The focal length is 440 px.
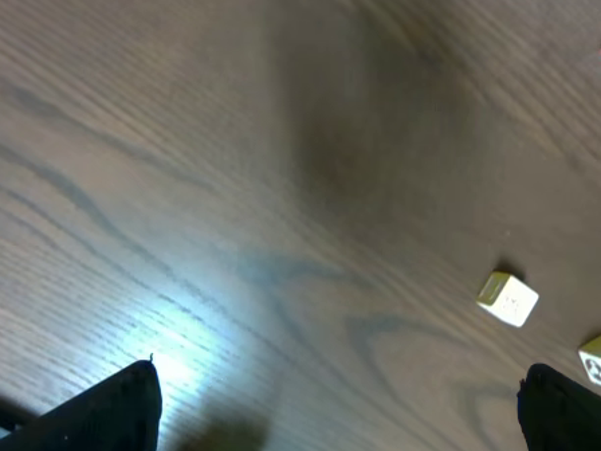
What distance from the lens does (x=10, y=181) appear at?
0.324 metres

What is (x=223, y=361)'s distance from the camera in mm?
334

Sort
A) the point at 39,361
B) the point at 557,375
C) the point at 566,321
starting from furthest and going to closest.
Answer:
the point at 566,321 → the point at 39,361 → the point at 557,375

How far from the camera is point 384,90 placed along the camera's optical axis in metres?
0.349

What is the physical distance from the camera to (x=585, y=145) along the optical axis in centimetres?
36.4

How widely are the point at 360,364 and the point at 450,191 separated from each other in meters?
0.159

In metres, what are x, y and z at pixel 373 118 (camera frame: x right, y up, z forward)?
(0.059, 0.086, 0.348)

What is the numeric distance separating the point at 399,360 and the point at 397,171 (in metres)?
0.154

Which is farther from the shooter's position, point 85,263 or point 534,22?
point 534,22

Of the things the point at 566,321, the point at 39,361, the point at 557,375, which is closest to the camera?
the point at 557,375

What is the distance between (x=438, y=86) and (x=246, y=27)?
16.0cm

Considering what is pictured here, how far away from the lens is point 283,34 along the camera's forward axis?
0.342m

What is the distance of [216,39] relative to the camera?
338mm

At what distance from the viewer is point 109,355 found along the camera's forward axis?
327mm

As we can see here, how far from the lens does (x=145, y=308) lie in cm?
33.0

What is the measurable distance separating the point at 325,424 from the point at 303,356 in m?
0.058

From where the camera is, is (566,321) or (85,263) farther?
(566,321)

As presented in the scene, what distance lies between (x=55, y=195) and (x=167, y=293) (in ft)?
0.342

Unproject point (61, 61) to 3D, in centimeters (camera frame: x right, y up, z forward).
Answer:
(-17.0, 11.7, 32.8)

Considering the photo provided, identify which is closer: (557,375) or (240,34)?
(557,375)

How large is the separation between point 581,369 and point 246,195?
32.8 cm

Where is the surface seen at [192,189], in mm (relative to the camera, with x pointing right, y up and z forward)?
(-79, 26, 334)

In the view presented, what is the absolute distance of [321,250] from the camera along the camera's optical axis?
342 millimetres
